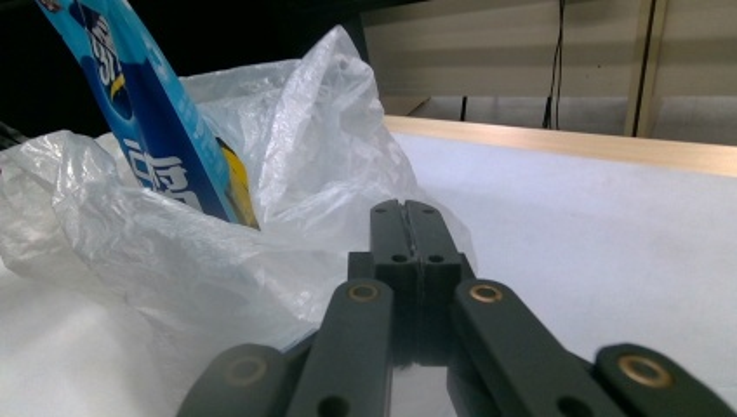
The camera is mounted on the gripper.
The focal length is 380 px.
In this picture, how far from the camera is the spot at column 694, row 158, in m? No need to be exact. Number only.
0.34
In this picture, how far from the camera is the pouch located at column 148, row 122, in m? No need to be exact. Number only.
0.17
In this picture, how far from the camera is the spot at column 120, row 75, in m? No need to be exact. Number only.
0.20
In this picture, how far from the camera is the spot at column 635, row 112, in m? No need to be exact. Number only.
1.29
